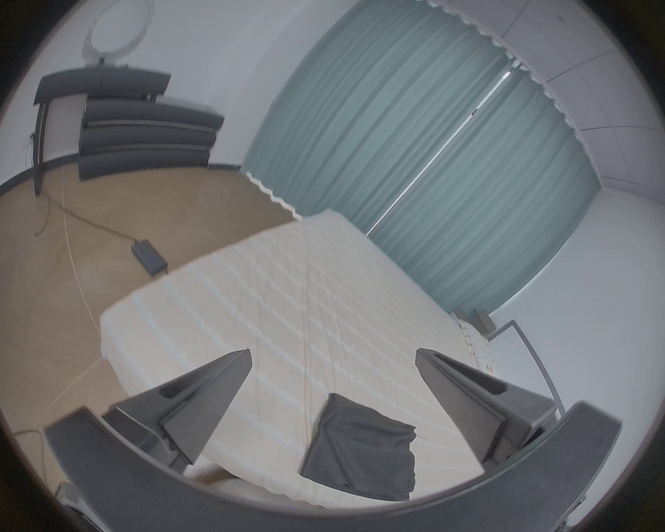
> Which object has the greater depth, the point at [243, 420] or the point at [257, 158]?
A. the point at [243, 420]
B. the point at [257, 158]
B. the point at [257, 158]
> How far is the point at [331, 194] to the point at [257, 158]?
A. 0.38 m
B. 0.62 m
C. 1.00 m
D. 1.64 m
C. 1.00 m
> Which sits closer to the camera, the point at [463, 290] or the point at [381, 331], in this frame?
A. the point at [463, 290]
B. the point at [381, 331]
B. the point at [381, 331]
